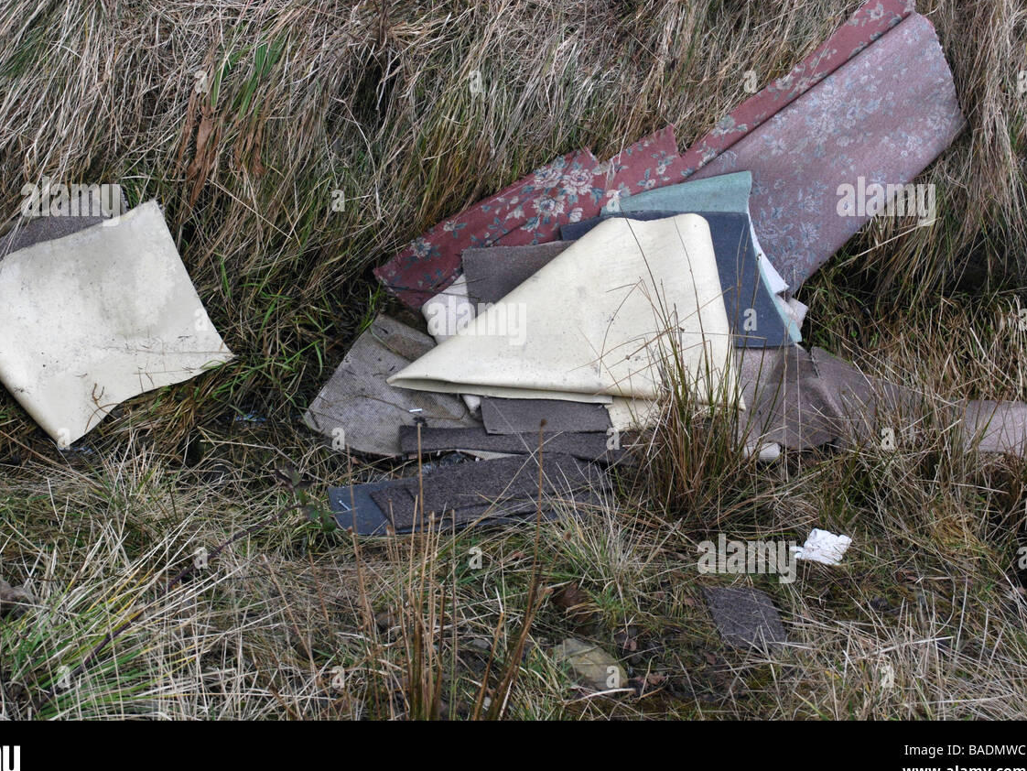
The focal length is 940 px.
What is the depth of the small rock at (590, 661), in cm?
237.3
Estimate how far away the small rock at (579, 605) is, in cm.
251.8
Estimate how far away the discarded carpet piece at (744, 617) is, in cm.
250.0
